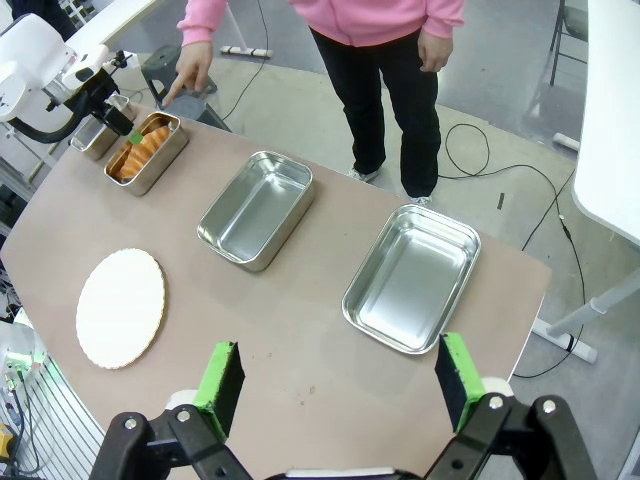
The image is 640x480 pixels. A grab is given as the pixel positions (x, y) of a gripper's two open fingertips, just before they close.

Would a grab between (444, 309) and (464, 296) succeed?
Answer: No

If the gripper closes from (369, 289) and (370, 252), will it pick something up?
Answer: No

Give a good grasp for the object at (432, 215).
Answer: [[359, 249], [391, 273]]

